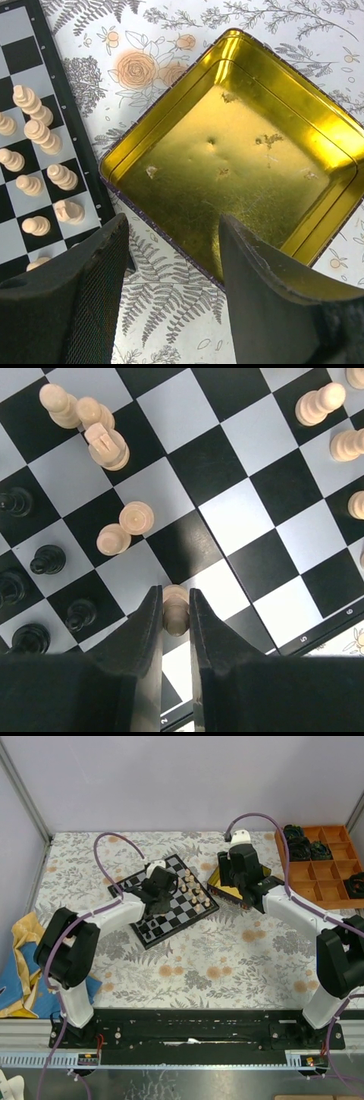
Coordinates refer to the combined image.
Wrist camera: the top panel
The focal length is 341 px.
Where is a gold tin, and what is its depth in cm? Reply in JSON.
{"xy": [241, 138], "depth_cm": 31.6}
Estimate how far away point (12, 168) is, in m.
0.284
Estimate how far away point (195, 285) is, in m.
0.294
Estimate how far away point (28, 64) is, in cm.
31.0
